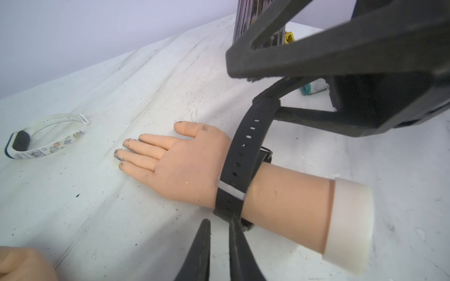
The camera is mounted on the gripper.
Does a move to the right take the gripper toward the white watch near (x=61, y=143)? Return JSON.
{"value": false}
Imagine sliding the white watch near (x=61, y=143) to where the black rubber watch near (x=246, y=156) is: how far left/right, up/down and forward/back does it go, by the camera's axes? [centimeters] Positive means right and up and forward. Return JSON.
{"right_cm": 24.7, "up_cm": -0.5, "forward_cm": -11.6}
